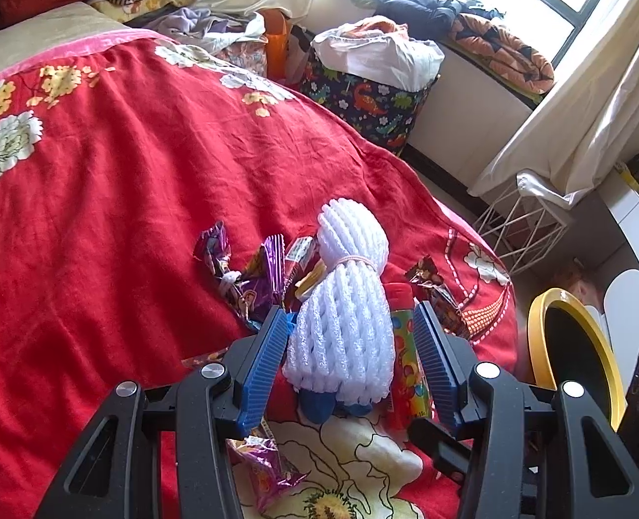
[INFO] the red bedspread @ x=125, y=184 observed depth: 0.19 metres
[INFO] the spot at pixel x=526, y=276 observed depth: 1.29 metres
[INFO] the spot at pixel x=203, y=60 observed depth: 0.41 metres
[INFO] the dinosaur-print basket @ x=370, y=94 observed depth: 0.96 metres
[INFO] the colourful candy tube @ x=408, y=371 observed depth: 0.16 metres
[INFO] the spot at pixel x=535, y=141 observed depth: 0.97 metres
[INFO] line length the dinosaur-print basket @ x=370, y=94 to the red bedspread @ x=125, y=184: 1.00 metres
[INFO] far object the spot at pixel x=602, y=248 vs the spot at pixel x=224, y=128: The spot at pixel x=602, y=248
